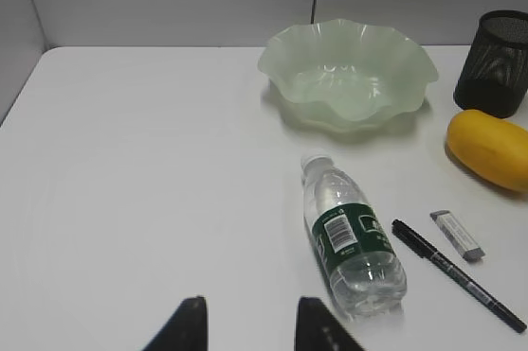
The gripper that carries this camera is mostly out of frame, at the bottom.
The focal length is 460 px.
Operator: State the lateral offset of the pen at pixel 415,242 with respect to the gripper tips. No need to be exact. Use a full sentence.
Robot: With respect to the gripper tips, the lateral displacement of the pen at pixel 415,242 is 6 inches right.
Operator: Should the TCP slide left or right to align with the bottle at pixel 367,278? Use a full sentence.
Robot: To line up with the bottle at pixel 367,278, the gripper must shift right.
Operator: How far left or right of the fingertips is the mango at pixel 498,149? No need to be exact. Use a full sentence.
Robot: Measured sideways from the fingers, the position of the mango at pixel 498,149 is 10 inches right.
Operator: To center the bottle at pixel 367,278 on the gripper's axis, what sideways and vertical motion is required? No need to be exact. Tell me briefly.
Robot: It's 4 inches right and 4 inches down.
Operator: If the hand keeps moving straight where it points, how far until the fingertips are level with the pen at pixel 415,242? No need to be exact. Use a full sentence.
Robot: For the fingertips to be even with the pen at pixel 415,242, the arm must advance 11 inches.
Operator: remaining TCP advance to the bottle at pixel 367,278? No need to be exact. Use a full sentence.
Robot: Ignoring sideways offset, the bottle at pixel 367,278 is ahead of the fingertips along the gripper's axis by 8 inches.
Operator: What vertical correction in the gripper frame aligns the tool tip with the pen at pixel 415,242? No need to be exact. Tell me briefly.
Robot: Go 4 inches down.
